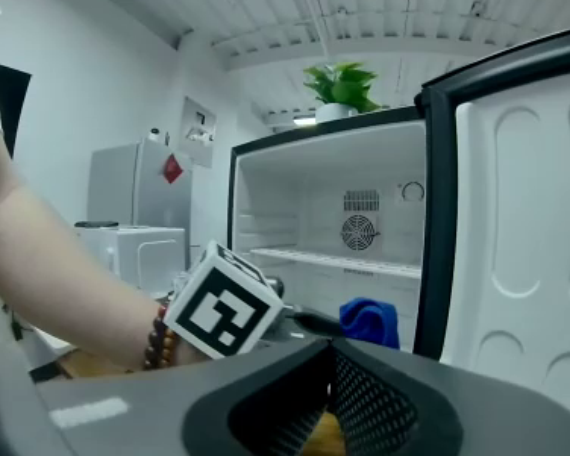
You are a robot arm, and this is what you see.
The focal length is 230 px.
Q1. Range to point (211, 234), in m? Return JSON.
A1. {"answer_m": 2.54}

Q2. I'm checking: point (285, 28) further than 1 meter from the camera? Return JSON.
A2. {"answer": true}

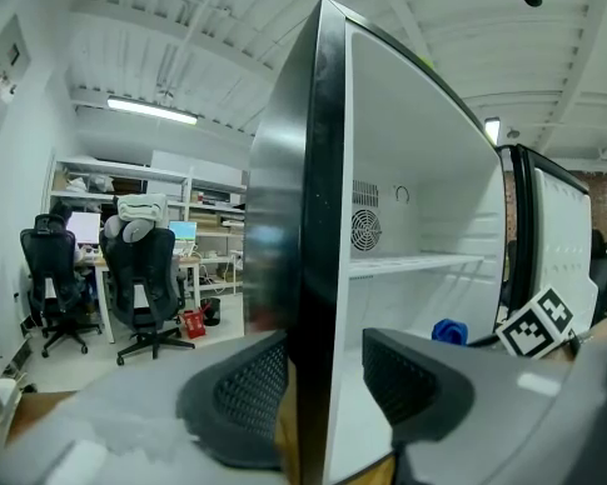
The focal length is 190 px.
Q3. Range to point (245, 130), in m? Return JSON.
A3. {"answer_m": 3.13}

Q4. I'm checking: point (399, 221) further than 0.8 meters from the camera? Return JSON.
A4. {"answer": false}

